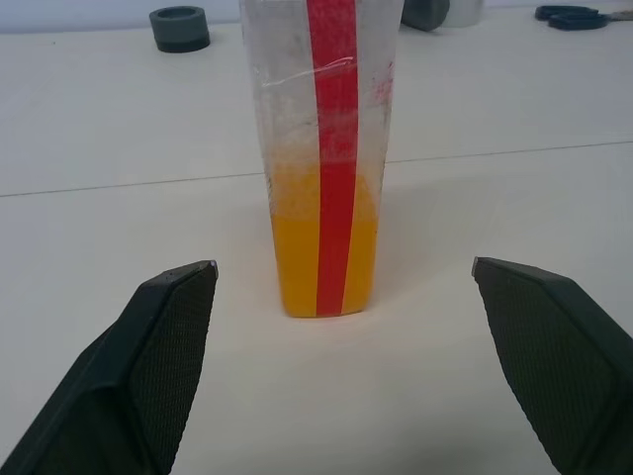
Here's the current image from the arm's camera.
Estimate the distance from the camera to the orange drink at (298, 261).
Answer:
Estimated at 151 mm.
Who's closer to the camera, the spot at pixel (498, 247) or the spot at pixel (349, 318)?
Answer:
Should be the spot at pixel (349, 318).
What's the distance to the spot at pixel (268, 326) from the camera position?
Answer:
Roughly 177 mm from the viewpoint.
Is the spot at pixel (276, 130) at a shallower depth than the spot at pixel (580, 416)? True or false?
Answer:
false
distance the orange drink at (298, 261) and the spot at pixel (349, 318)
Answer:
It's about 45 mm.
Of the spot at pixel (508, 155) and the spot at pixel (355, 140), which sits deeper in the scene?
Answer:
Farther: the spot at pixel (508, 155)
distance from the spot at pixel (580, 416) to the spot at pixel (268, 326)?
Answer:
I'd say 130 mm.
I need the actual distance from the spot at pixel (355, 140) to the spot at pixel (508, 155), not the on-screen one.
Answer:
About 205 mm.
